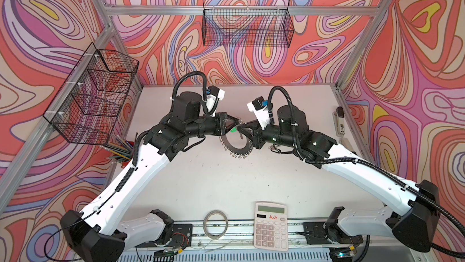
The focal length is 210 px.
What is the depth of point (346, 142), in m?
0.965
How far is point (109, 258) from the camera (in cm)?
41.5
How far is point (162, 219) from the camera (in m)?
0.639
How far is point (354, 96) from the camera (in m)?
1.152
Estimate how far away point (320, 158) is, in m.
0.510
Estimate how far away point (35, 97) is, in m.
0.601
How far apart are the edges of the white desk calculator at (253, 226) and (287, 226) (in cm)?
12.2
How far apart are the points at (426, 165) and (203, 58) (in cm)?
104.3
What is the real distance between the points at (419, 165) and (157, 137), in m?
0.894
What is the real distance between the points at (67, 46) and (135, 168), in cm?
57.4
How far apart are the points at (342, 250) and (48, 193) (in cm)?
97.6
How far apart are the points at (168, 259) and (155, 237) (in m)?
0.185
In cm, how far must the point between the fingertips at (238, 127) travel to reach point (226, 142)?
8.8
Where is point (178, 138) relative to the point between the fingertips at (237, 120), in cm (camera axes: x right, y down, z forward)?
-14.7, 2.9, -18.3
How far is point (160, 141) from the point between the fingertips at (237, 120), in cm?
27.3
